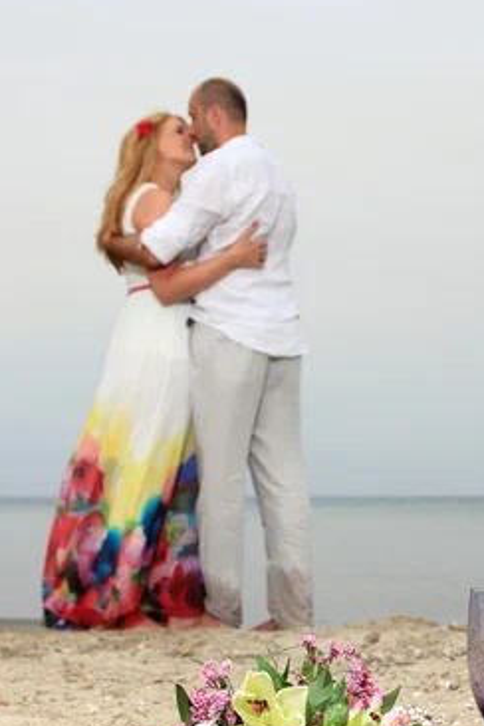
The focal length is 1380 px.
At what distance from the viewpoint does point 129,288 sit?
6.11m

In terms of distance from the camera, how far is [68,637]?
18.4ft

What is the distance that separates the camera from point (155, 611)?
5896 mm

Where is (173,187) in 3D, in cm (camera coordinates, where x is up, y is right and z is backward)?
(78, -30, -617)

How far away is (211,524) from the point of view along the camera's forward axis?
5724mm

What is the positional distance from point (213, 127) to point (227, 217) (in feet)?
1.47

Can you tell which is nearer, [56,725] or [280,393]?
[56,725]

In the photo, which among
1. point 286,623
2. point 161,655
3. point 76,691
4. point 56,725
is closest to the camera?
point 56,725

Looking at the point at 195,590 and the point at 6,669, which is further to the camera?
the point at 195,590

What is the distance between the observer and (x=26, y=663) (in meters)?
4.84

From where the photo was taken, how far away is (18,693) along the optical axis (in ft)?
13.5

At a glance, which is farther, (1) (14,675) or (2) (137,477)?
(2) (137,477)

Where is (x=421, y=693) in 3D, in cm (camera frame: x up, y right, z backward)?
(-96, 52, -394)

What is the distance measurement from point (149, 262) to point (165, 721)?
277 centimetres

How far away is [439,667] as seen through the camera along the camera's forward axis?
4.42m

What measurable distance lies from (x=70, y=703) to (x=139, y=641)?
1.57 meters

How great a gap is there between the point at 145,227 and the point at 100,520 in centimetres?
128

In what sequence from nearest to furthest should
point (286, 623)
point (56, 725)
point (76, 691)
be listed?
1. point (56, 725)
2. point (76, 691)
3. point (286, 623)

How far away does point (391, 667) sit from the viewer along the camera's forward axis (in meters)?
4.48

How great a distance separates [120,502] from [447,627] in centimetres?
147

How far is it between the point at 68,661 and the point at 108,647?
44cm

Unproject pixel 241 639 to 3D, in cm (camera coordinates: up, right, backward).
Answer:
(-106, 0, -522)

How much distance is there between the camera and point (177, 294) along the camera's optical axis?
19.4 ft
